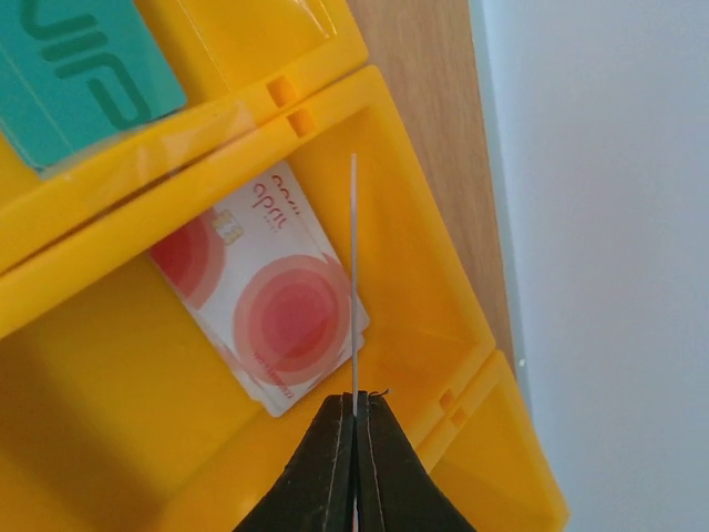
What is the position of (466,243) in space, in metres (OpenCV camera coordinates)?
(0.075, -0.013, 0.283)

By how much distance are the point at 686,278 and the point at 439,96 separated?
0.579ft

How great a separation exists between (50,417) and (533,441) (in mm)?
198

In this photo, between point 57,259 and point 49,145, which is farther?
point 49,145

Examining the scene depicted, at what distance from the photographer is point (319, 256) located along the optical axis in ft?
0.596

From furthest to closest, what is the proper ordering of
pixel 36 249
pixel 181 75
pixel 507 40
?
pixel 507 40 → pixel 181 75 → pixel 36 249

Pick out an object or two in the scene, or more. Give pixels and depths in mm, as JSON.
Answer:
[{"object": "credit card", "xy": [290, 314], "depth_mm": 177}, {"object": "teal card", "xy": [78, 72], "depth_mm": 137}, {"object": "yellow bin", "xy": [444, 331], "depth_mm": 178}]

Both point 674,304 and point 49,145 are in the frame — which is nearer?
point 49,145

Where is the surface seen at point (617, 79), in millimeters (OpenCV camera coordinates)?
(151, -104, 244)

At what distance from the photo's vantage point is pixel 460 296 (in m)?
0.165

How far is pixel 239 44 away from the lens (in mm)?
154

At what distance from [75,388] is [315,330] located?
9.0 centimetres

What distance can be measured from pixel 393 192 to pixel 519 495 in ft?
0.575

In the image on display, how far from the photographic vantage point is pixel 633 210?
258mm

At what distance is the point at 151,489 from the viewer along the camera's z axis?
0.171 meters

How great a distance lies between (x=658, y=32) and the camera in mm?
224

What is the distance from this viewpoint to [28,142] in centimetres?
13.1

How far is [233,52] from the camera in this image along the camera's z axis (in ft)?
0.524
